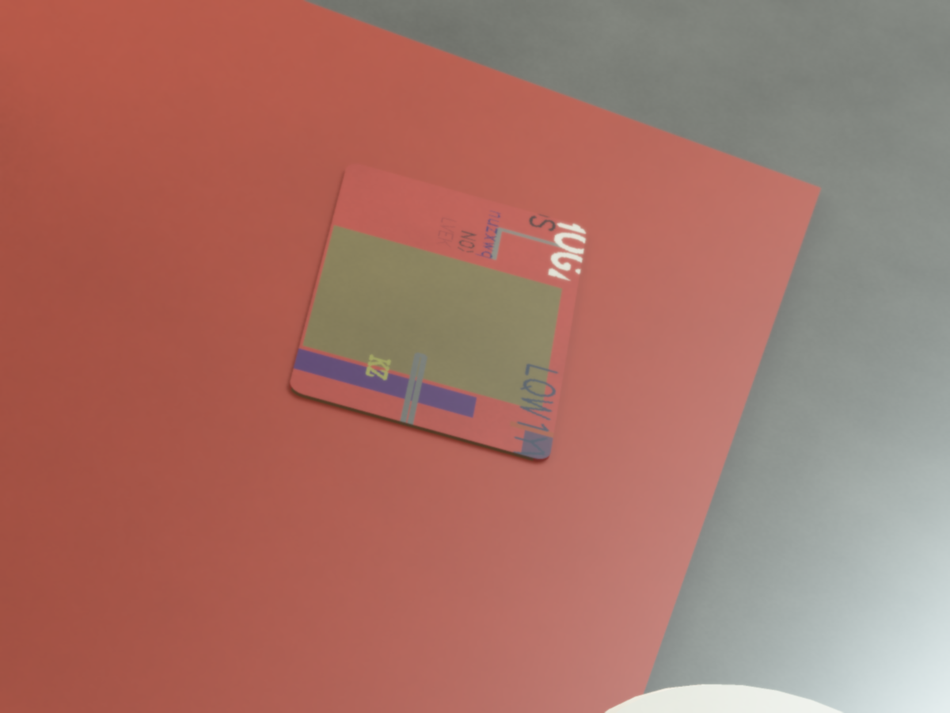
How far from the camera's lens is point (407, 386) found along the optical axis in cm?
77.9

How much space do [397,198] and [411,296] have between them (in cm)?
3.5

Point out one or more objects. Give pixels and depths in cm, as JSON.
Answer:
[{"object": "card", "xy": [442, 313], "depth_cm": 80.1}]

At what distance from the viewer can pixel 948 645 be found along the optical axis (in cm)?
76.2

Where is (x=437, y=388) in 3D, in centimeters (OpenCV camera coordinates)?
(-0.8, 0.6, 78.0)

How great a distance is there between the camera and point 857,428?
812 mm

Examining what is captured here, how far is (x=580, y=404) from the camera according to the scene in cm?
79.0

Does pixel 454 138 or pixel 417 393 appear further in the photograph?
pixel 454 138

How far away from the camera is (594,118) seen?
0.88 metres

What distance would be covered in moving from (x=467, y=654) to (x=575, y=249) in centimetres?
14.0

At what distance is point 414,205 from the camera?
2.724ft

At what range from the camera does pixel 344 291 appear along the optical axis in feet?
2.62

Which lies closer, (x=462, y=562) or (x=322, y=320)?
(x=462, y=562)

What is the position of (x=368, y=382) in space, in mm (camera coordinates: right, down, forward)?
(-21, 5, 776)

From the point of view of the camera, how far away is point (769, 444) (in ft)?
2.62

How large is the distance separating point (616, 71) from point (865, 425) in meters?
0.13

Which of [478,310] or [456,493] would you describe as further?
[478,310]

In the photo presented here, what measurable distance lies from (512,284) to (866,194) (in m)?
0.11
